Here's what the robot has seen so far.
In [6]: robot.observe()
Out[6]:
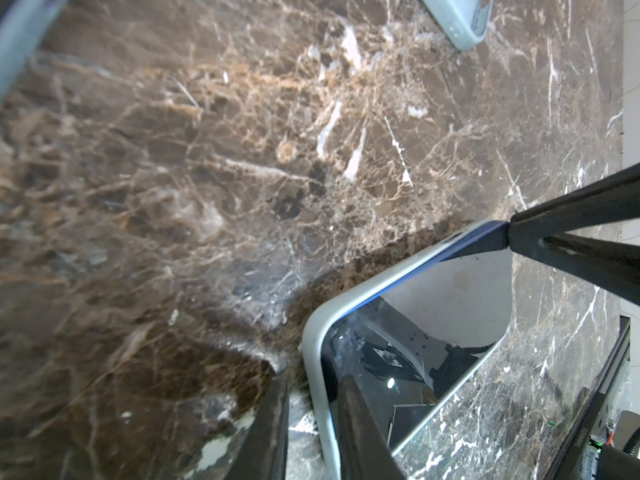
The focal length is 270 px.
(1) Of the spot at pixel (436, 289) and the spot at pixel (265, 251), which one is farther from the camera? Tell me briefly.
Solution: Looks like the spot at pixel (436, 289).
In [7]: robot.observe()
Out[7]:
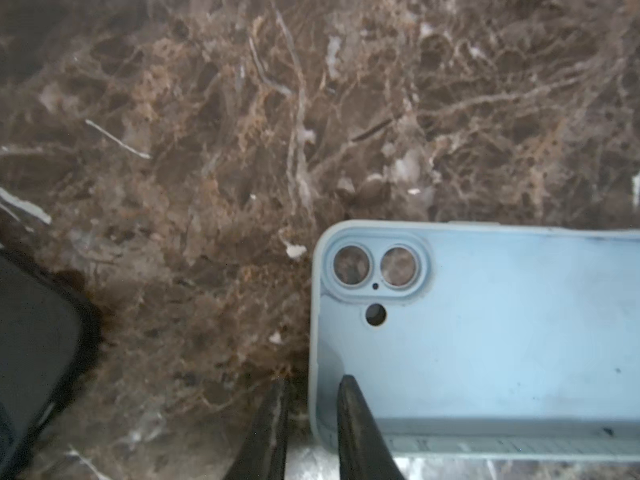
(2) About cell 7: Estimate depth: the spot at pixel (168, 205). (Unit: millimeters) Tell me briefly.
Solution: About 99mm.
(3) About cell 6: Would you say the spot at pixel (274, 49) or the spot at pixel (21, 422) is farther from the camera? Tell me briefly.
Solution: The spot at pixel (274, 49) is deeper.
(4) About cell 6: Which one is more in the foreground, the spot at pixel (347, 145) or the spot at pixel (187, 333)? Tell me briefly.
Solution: The spot at pixel (187, 333) is nearer.
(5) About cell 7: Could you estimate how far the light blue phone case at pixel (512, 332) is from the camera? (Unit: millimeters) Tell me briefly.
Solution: It's 101mm away.
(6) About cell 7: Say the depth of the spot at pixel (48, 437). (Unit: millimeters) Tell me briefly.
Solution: Maybe 94mm.
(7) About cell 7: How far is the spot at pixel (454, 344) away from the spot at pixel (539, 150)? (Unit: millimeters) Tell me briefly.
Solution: Straight line: 77mm.
